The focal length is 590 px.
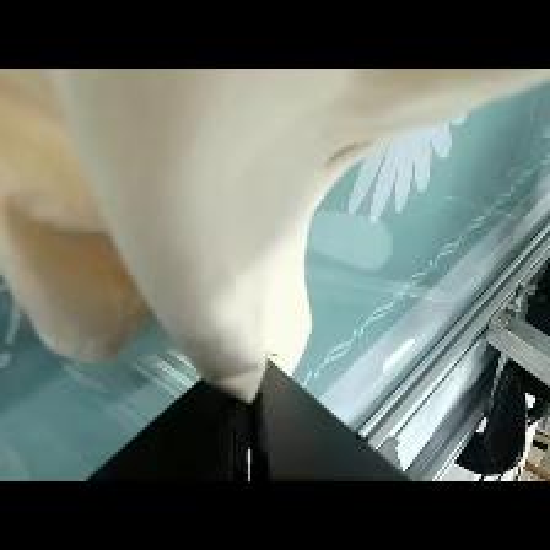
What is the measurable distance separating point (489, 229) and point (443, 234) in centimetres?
7.6

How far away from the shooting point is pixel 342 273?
0.826 feet

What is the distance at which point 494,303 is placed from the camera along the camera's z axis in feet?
1.435

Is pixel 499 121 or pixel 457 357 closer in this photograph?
pixel 499 121

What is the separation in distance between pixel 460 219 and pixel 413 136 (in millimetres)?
98

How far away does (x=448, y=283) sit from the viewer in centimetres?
35.8

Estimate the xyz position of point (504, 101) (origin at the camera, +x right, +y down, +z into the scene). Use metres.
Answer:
(0.133, -0.098, 0.316)

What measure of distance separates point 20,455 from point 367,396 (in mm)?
214

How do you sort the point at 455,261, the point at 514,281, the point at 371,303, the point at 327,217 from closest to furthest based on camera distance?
the point at 327,217 < the point at 371,303 < the point at 455,261 < the point at 514,281

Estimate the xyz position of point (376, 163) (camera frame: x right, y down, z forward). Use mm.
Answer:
(49, -49, 239)

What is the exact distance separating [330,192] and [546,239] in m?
0.342

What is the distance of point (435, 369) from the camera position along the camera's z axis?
0.404 metres

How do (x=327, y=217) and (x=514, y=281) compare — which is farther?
(x=514, y=281)

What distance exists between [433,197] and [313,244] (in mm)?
100

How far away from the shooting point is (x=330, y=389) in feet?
0.940

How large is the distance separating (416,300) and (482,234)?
3.22 inches

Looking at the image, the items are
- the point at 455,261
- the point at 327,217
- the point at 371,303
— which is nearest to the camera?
the point at 327,217

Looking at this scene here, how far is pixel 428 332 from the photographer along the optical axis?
36.4cm

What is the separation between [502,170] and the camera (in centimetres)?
35.8

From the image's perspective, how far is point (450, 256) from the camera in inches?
13.59

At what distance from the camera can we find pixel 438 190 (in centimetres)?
29.6

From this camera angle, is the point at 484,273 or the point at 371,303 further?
the point at 484,273

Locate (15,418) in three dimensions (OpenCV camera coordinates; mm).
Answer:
(-60, 34, 148)
